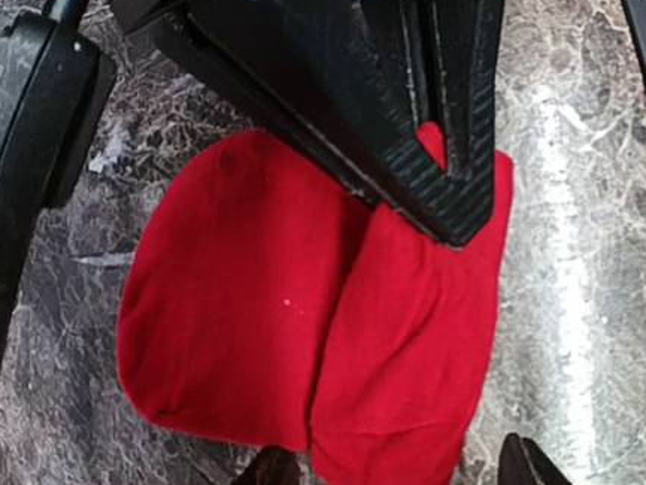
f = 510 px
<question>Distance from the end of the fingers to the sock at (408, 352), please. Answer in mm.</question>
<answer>About 22 millimeters straight-line.</answer>
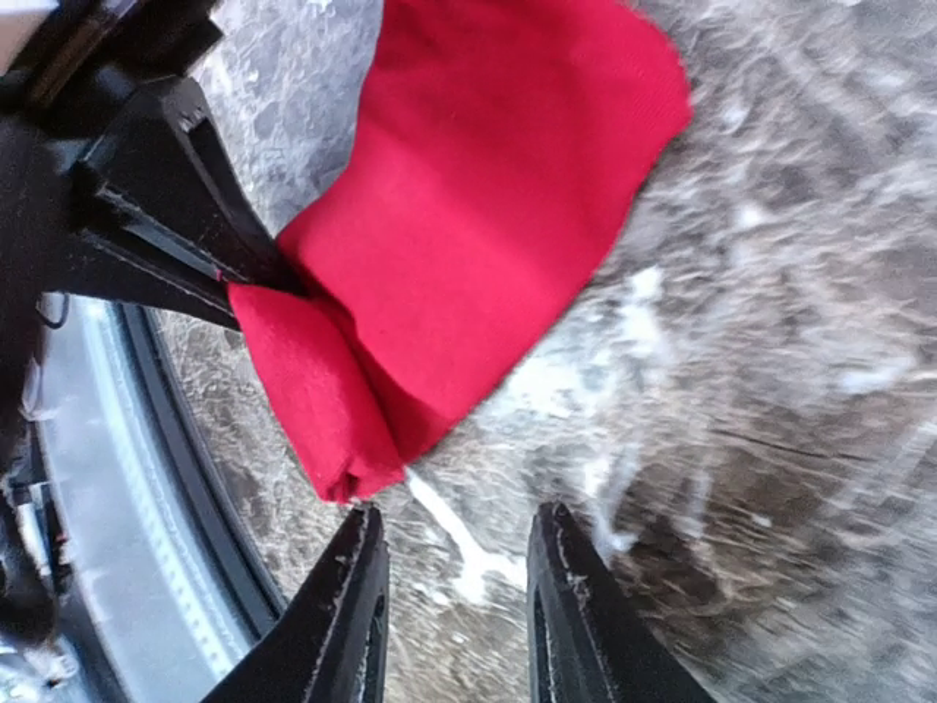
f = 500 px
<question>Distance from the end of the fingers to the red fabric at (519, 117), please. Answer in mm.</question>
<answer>About 86 millimeters straight-line.</answer>
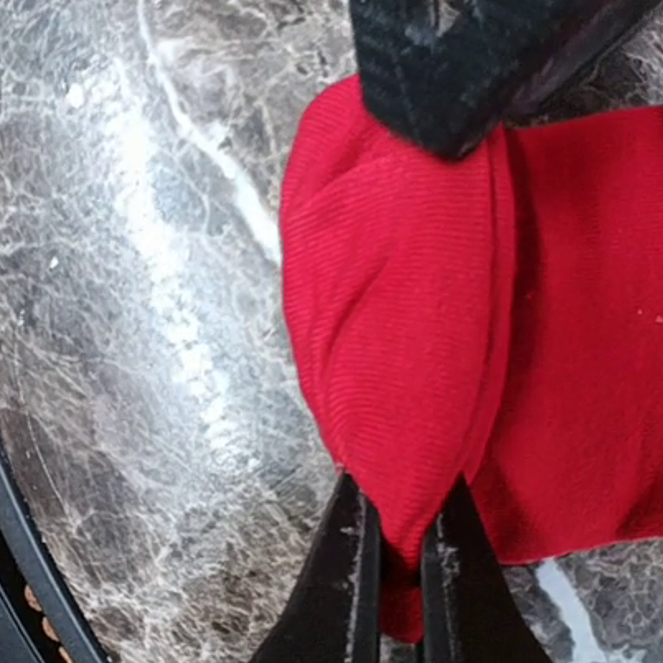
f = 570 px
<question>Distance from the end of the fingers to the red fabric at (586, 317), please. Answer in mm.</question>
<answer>About 44 millimeters straight-line.</answer>
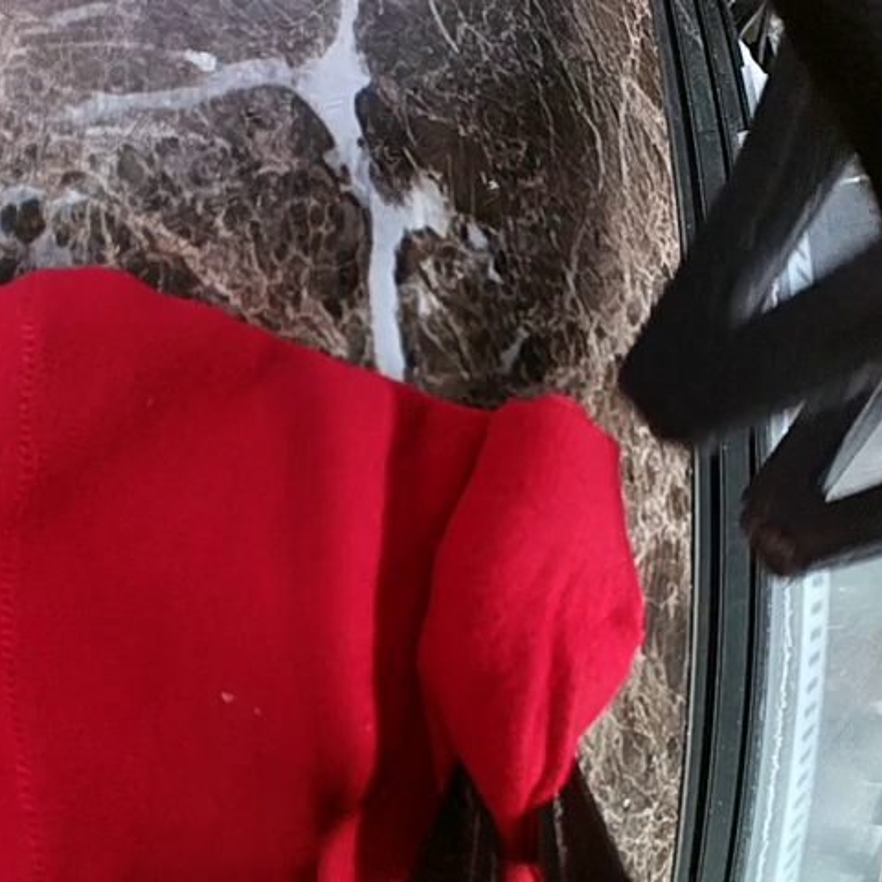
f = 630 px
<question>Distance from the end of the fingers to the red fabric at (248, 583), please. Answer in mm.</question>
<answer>About 52 millimeters straight-line.</answer>
